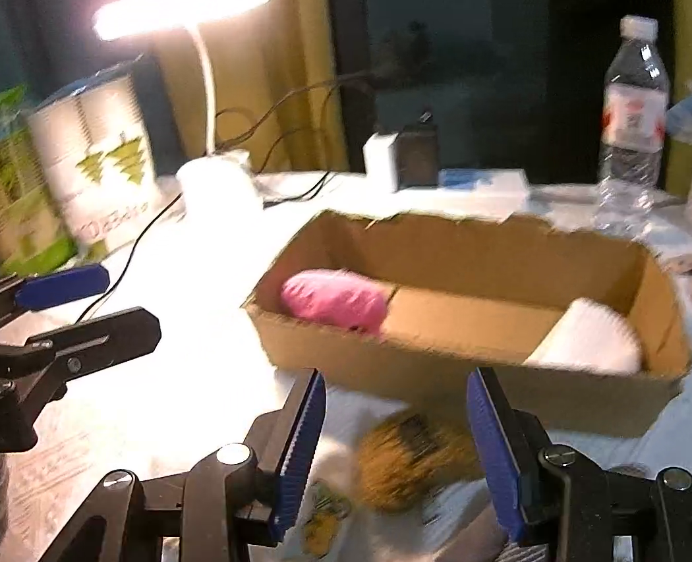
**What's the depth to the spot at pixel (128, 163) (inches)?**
approximately 16.8 in

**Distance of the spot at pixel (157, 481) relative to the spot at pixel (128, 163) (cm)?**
approximately 45.6 cm

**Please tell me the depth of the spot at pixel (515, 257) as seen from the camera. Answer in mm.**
approximately 281 mm

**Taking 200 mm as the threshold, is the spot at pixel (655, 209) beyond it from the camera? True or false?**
true

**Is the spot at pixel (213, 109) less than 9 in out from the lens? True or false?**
false

